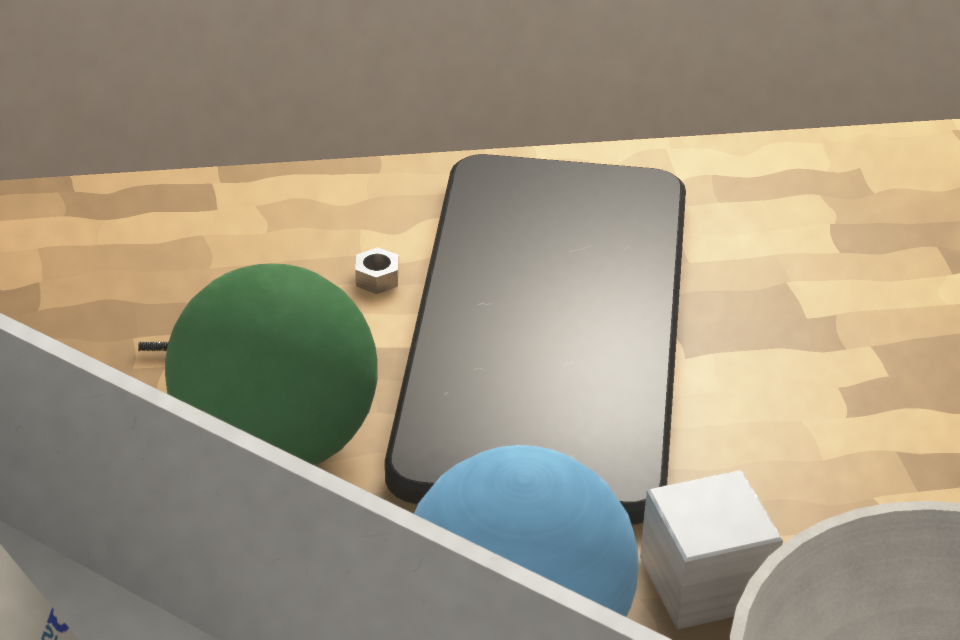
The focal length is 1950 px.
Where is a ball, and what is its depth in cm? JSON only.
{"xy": [276, 358], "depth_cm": 49.5}
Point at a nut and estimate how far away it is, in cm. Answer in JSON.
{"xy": [376, 270], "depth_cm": 60.3}
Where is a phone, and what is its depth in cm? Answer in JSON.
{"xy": [546, 323], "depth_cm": 57.2}
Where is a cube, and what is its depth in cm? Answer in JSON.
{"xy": [705, 545], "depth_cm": 47.9}
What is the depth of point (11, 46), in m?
0.921
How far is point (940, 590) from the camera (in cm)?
48.5
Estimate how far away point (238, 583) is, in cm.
46.3
